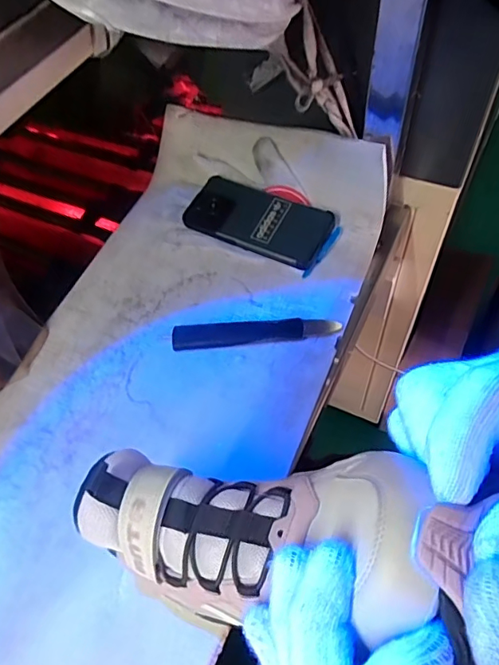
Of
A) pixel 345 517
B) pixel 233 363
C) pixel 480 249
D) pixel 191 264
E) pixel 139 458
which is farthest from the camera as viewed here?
pixel 480 249

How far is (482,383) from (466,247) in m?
1.081

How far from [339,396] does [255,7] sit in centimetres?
90.2

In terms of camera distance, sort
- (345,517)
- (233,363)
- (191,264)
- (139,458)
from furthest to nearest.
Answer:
(191,264) > (233,363) > (139,458) > (345,517)

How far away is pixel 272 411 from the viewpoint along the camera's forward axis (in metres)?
0.477

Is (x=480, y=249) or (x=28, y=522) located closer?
(x=28, y=522)

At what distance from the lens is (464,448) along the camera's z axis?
187mm

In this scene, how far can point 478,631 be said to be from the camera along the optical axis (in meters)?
0.165

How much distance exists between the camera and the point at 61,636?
39.1 cm

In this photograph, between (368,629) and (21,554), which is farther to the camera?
(21,554)

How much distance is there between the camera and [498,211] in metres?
1.068

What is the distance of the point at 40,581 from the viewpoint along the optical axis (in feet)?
1.358

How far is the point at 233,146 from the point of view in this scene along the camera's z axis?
61.7 centimetres

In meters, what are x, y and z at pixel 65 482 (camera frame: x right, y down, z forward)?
(-0.165, 0.135, 0.452)

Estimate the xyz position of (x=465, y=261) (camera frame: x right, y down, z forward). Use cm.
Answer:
(51.6, -16.8, 120.1)

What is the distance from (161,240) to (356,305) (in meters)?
0.240

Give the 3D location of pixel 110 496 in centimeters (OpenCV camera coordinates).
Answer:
(-7.7, 9.0, 27.7)

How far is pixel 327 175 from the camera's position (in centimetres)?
57.7

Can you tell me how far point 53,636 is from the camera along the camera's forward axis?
391 mm

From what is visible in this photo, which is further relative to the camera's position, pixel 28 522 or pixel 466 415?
pixel 28 522

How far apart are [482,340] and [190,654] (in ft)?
3.904

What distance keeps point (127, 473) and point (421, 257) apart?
53.7 centimetres

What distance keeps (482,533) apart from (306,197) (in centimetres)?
46.2
